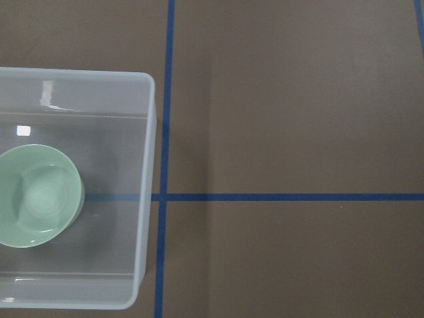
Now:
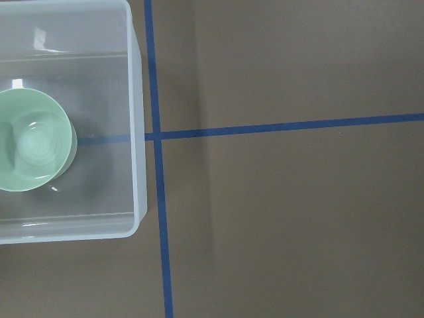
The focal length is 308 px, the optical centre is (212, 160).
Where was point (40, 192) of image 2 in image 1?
[40, 246]
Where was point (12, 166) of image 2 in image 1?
[16, 218]
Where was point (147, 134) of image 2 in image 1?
[153, 195]
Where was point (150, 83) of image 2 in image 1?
[161, 146]
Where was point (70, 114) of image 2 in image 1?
[81, 170]
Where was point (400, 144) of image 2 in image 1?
[401, 223]
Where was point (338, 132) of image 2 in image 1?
[341, 206]
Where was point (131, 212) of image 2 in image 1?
[129, 274]
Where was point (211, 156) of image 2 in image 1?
[215, 221]
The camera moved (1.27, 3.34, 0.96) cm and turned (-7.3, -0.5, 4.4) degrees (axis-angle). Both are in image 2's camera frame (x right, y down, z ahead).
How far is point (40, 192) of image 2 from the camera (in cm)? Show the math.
Same point in image 1: (40, 246)
Lens distortion: small
With the camera's turn undone = (40, 246) rotated by (7.3, 0.5, -4.4) degrees = (54, 217)
Shift in y = 217 - 192 = 25 px
Pixels from centre = 217 - 160 = 57 px
Depth = (focal length * move down - pixels from centre * move ahead) / shift = (308 * 3.34 - 57 * 0.96) / 25 = (1028.72 - 54.72) / 25 = 974 / 25 = 39.0 cm
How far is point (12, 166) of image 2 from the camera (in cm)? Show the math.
Same point in image 1: (16, 218)
Lens distortion: small
With the camera's turn undone = (16, 218) rotated by (7.3, 0.5, -4.4) degrees = (27, 192)
Shift in y = 192 - 166 = 26 px
Pixels from centre = 192 - 160 = 32 px
Depth = (focal length * move down - pixels from centre * move ahead) / shift = (308 * 3.34 - 32 * 0.96) / 26 = (1028.72 - 30.72) / 26 = 998 / 26 = 38.4 cm
